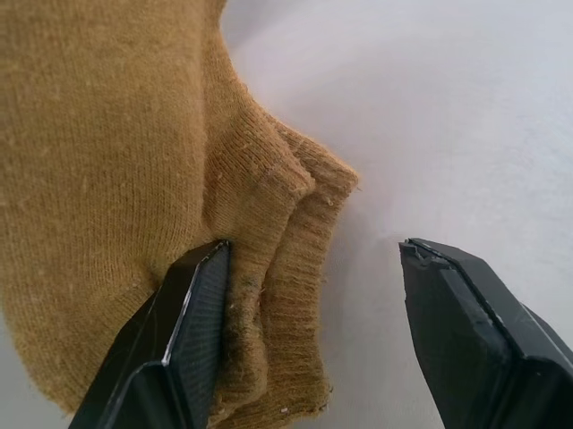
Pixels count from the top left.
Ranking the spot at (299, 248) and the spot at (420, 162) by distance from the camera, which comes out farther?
The spot at (420, 162)

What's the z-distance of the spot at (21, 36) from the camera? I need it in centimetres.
About 6.8 centimetres

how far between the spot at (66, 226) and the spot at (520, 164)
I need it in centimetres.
About 15.0 centimetres

